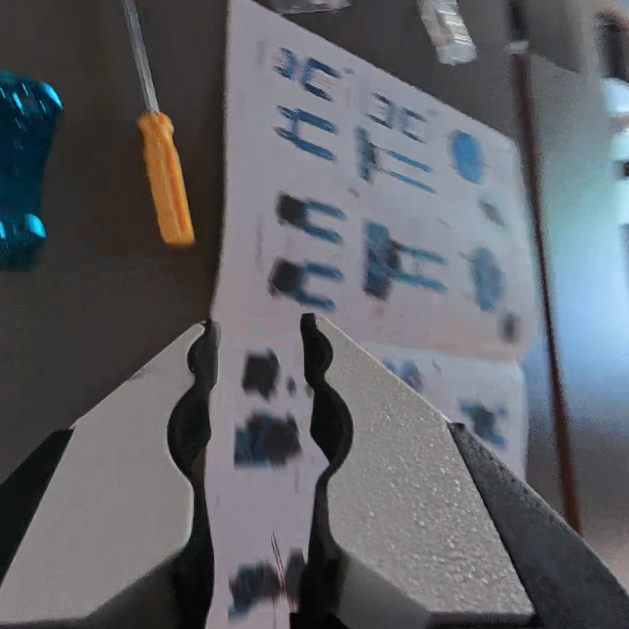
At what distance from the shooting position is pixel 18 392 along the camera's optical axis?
0.710 feet

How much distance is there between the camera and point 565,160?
1.800 ft

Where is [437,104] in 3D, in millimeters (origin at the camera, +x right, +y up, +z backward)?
(94, 164, -439)

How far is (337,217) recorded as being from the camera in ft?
1.11

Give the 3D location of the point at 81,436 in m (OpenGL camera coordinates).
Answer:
(-0.043, -0.023, -0.087)

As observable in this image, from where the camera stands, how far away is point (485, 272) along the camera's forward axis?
1.357 feet

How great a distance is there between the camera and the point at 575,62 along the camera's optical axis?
59.4cm

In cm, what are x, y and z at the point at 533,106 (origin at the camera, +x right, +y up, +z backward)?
(20.2, 19.1, -52.7)

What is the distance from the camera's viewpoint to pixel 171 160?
0.27 metres

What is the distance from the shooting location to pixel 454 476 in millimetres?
84

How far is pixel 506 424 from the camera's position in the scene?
0.42 m

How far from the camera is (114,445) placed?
0.09m
